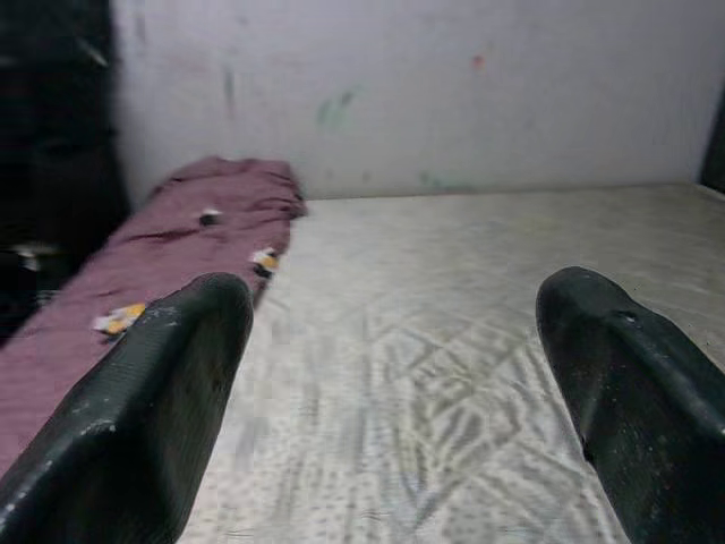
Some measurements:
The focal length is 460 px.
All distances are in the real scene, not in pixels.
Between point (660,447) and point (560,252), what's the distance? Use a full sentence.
The distance from point (660,447) to point (560,252) is 104.2 centimetres.
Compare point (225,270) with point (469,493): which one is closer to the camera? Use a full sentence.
Looking at point (225,270) and point (469,493), the camera sits closer to point (469,493).
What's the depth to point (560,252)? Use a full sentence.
The z-distance from the camera to point (560,252) is 102.4 centimetres.
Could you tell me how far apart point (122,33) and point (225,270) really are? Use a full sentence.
Point (122,33) and point (225,270) are 78.8 centimetres apart.
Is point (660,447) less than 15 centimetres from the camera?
yes
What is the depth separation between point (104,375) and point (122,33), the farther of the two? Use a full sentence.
The depth offset of point (122,33) relative to point (104,375) is 118.4 centimetres.
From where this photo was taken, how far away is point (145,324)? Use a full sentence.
Looking through the camera, point (145,324) is about 7.4 centimetres away.
